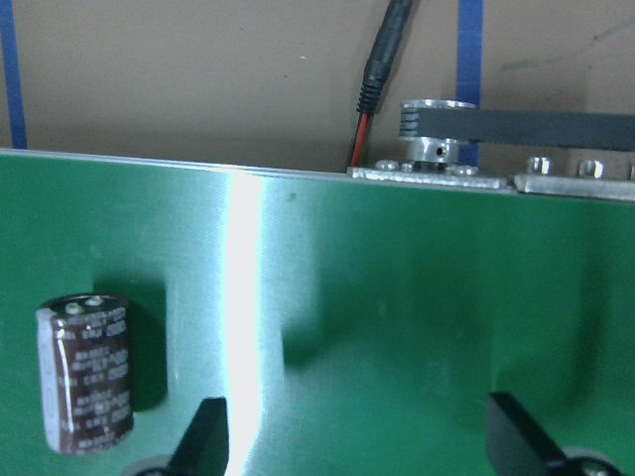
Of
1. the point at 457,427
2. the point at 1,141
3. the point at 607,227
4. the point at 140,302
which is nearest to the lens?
the point at 607,227

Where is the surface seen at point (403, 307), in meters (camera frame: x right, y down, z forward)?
(0.026, 0.024, 0.150)

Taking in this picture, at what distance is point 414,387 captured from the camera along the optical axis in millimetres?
153

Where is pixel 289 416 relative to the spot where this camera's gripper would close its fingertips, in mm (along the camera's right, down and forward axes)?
(-23, 6, 7)

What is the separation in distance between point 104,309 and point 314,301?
0.248 feet

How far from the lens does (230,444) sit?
11.9cm

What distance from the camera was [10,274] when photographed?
19.0 cm

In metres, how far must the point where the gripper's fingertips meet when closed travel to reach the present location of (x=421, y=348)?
0.032

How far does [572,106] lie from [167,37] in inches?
7.54

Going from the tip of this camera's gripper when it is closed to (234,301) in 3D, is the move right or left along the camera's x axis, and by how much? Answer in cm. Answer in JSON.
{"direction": "left", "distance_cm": 4.3}

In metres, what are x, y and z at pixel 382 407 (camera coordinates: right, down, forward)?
(0.020, 0.059, 0.157)

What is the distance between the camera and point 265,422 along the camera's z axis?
16.9 centimetres

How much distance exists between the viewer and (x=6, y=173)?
18.1 cm

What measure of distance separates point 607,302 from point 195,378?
0.466 feet

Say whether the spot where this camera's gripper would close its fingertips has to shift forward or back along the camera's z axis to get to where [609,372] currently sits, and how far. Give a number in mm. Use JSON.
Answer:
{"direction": "back", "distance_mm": 22}

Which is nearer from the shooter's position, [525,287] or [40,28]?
[525,287]

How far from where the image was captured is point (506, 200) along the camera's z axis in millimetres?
135

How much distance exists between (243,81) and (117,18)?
77mm

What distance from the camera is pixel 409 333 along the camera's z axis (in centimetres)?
15.1

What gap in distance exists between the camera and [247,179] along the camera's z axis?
0.512ft

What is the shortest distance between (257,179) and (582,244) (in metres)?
0.102

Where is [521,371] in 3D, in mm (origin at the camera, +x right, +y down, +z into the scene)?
(62, 43, 144)

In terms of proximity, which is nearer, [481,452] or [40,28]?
[481,452]

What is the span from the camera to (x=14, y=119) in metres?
0.259

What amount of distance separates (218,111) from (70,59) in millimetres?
91

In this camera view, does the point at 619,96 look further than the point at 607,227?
Yes

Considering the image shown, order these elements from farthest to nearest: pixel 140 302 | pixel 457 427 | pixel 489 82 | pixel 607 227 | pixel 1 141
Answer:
1. pixel 1 141
2. pixel 489 82
3. pixel 140 302
4. pixel 457 427
5. pixel 607 227
